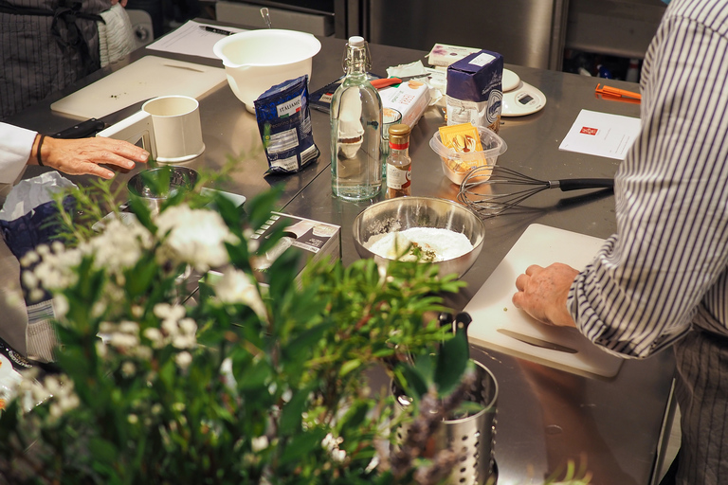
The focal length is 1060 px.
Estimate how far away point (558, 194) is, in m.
2.208
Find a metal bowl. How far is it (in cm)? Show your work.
Location: (420, 219)
Endpoints: (354, 219), (484, 234)
Size in pixels = √((484 − 354)² + (234 − 219)²) = 131 px
True size ≈ 25.0 cm
Depth = focal length × true size ÷ size in pixels = 1060 × 25.0 ÷ 131 = 202.3 cm
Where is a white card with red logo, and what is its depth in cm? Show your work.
Location: (601, 134)
Endpoints: (564, 137), (639, 132)
Size in pixels = √((639 − 564)² + (137 − 132)²) = 75 px
True size ≈ 17.1 cm
Depth = focal length × true size ÷ size in pixels = 1060 × 17.1 ÷ 75 = 241.7 cm
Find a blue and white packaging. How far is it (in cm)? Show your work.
Location: (476, 90)
Endpoints: (471, 122), (482, 50)
Size in pixels = √((482 − 471)² + (122 − 50)²) = 73 px
True size ≈ 15.7 cm
Depth = focal length × true size ÷ size in pixels = 1060 × 15.7 ÷ 73 = 228.0 cm
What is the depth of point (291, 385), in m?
1.225
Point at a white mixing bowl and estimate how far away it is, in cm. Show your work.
Location: (264, 60)
Endpoints: (225, 71), (320, 44)
Size in pixels = √((320 − 225)² + (71 − 44)²) = 99 px
True size ≈ 23.3 cm
Depth = focal length × true size ÷ size in pixels = 1060 × 23.3 ÷ 99 = 249.5 cm
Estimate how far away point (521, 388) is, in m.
1.764
